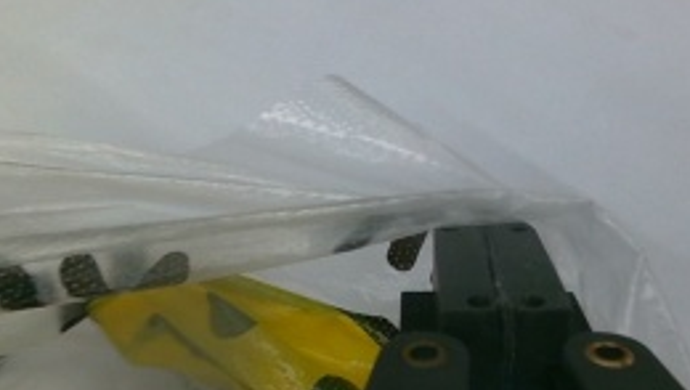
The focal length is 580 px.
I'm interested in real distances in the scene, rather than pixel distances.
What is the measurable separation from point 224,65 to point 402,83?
6.7 cm

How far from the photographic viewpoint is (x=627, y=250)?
14.3 centimetres

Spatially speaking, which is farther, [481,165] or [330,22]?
[330,22]

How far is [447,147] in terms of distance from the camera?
0.177 meters

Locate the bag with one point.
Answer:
(306, 157)

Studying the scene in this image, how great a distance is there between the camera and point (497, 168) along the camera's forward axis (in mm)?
168

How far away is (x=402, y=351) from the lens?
2.79 inches

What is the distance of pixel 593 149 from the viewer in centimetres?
16.5

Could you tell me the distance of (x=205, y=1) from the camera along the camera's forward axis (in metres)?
0.242

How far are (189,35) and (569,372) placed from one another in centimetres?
20.4

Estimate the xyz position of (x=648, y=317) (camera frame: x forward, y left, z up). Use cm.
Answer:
(13.1, -7.4, -3.0)

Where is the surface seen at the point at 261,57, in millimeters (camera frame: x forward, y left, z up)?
(217, 29, 49)

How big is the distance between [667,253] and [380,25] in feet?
0.417

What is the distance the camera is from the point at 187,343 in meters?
0.133

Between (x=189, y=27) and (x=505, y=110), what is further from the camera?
(x=189, y=27)

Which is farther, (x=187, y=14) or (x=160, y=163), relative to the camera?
(x=187, y=14)

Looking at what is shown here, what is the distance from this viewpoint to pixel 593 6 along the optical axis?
0.644 feet

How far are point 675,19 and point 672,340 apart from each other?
0.116 metres
